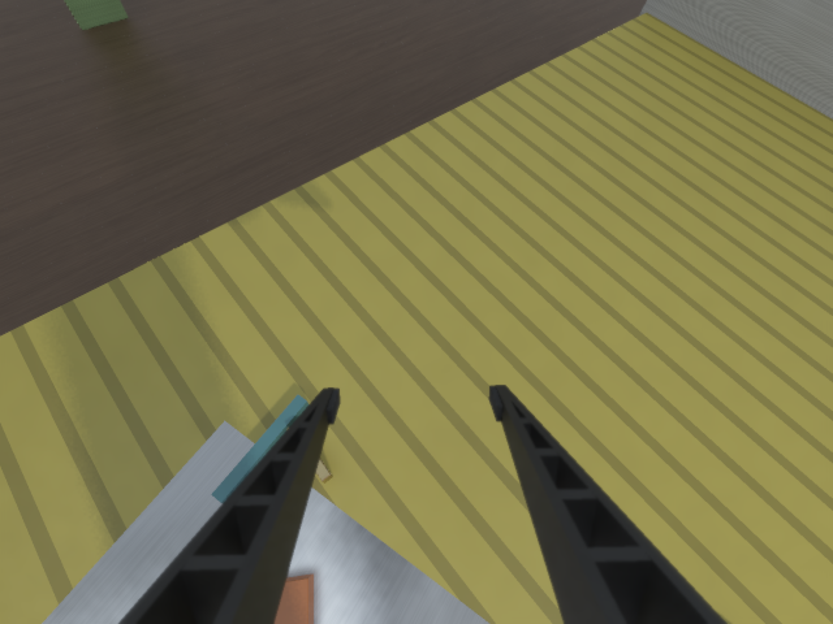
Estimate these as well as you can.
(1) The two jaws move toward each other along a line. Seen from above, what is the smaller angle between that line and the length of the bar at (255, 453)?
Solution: ~55 deg
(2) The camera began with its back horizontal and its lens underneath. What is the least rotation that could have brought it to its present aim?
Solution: ~28 deg
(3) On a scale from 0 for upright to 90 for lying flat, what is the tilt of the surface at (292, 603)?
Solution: ~90 deg
